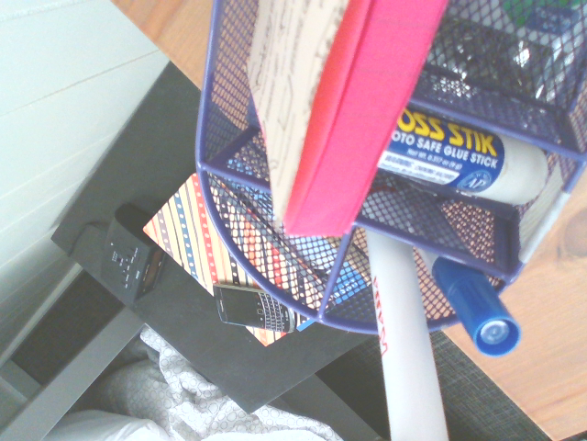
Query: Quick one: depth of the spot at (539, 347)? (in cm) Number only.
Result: 30.2
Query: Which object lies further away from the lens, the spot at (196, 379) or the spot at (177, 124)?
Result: spot at (196, 379)
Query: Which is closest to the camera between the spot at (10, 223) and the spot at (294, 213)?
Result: spot at (294, 213)
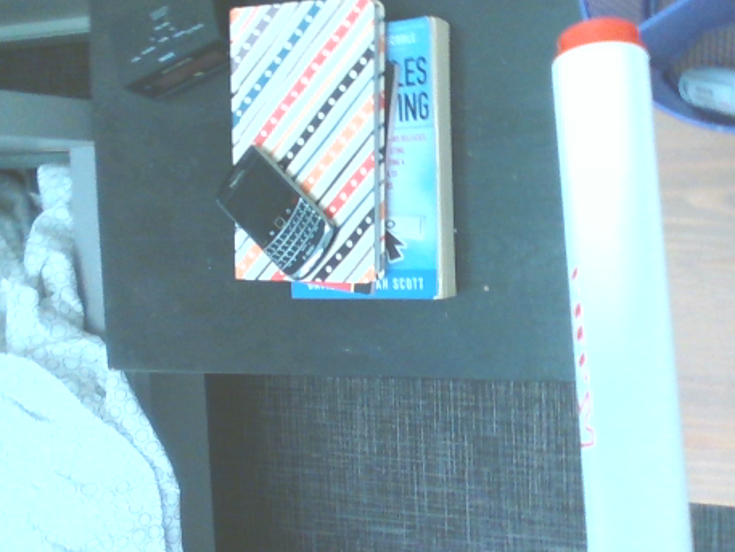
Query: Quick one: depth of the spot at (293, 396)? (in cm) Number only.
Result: 143.0
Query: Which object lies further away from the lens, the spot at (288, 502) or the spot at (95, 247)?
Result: spot at (288, 502)
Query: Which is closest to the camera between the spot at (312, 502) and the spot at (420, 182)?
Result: spot at (420, 182)
